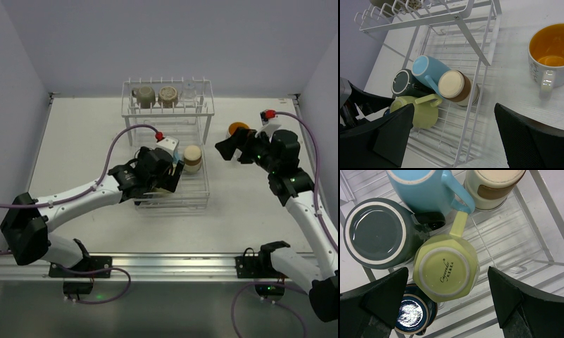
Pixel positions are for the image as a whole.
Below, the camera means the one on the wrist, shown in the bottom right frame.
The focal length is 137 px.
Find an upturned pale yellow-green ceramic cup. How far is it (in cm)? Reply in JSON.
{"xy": [445, 273], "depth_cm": 12.9}
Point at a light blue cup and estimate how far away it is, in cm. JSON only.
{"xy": [421, 188], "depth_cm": 13.9}
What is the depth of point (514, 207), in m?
0.277
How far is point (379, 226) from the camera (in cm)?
15.3
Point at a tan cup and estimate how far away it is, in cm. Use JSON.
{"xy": [495, 190], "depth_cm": 16.1}
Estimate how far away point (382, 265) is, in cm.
15.4
